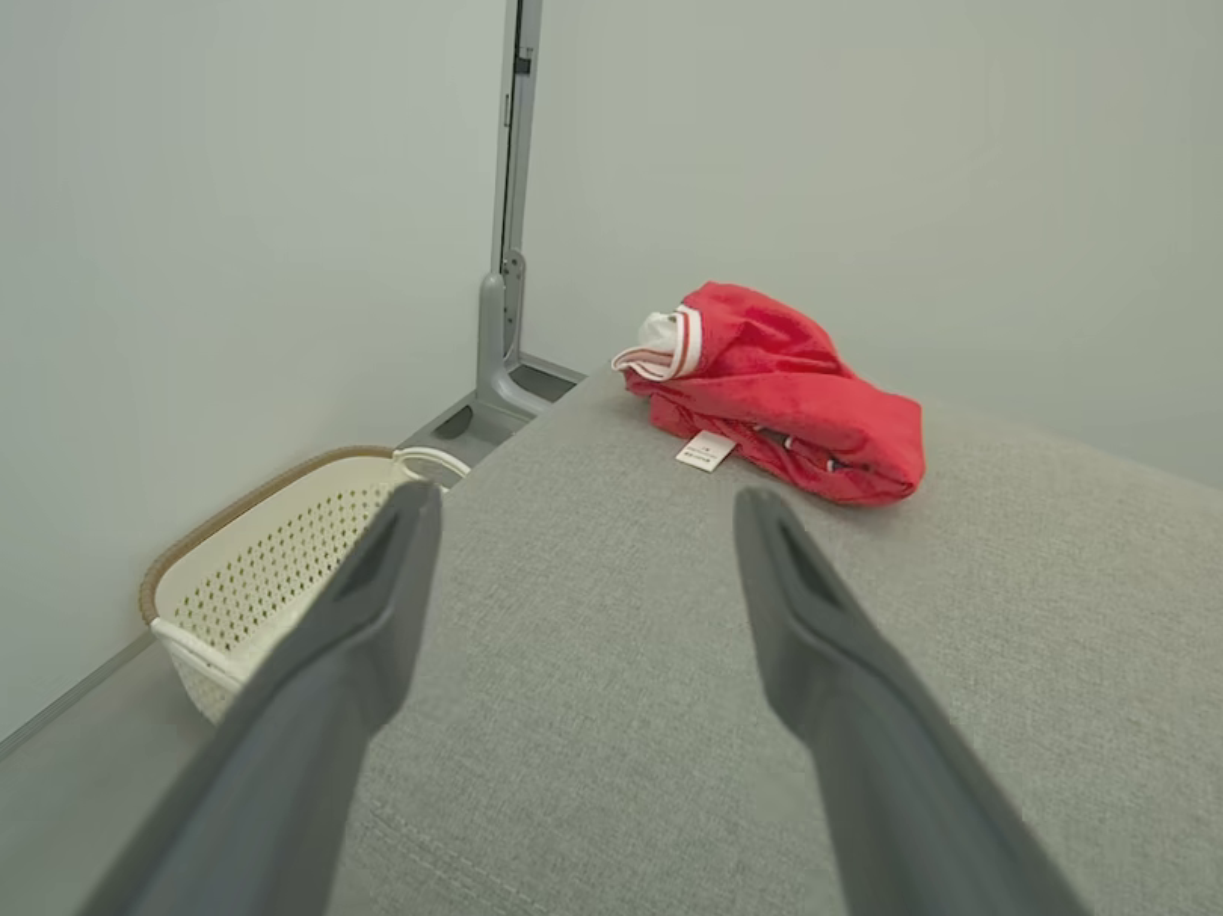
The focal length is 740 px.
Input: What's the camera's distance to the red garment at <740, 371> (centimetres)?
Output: Roughly 44.2 cm from the viewpoint.
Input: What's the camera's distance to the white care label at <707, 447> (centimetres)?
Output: Roughly 45.5 cm from the viewpoint.
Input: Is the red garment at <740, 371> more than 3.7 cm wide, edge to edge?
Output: Yes.
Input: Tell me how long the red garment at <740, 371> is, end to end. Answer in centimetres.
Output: around 19.1 cm
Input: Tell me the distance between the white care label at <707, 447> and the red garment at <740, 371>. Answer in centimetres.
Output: Just about 5.0 cm.
